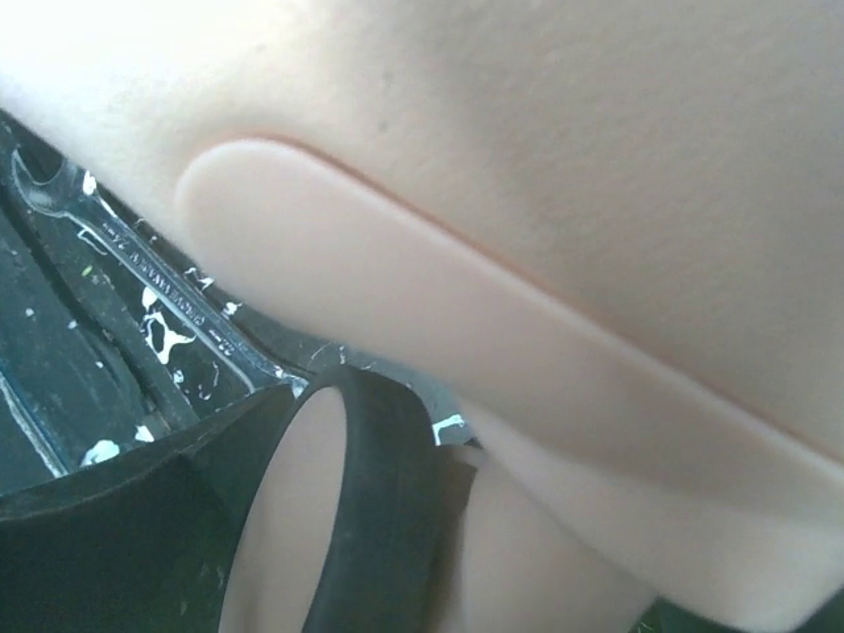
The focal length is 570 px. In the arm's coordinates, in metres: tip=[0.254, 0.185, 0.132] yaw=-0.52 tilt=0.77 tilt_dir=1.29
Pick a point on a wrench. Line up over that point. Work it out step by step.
Wrench: at (65, 198)
Going straight down, the gripper lands at: (510, 330)
Offset right in the image: about -0.234 m
Offset up in the image: about 0.064 m
Image right, in the arm's axes = (cos(yaw), sin(yaw)) = (cos(-0.52), sin(-0.52)) = (0.868, -0.497)
Image up, in the arm's axes = (-sin(yaw), cos(yaw)) = (0.497, 0.868)
Move = offset right * image right + offset up * image up = -0.234 * (0.868, -0.497) + 0.064 * (0.497, 0.868) = (-0.171, 0.172) m
Goal = tip + move = (0.254, 0.185) + (-0.171, 0.172) = (0.083, 0.357) m
Length of the move = sqrt((-0.171)^2 + 0.172^2) = 0.243 m
Lined up to begin with (within 0.02 m)? 0.243 >= 0.02, so no
